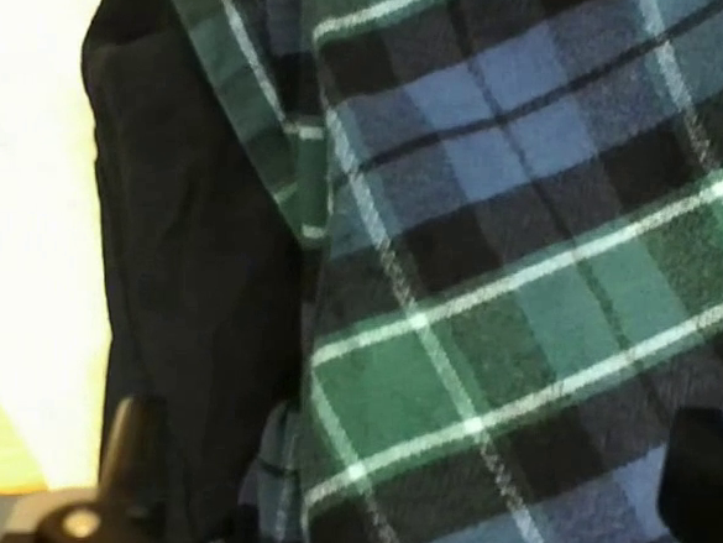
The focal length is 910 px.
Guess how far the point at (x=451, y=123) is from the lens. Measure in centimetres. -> Roughly 22.7cm.
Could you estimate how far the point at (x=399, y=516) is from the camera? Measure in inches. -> Roughly 8.1in.
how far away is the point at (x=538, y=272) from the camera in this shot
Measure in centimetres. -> Roughly 22.1cm.
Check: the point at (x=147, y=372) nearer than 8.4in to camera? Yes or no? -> No.
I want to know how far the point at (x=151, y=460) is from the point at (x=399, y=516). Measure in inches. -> Roughly 3.6in.
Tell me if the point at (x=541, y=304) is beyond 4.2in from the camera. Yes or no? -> Yes.
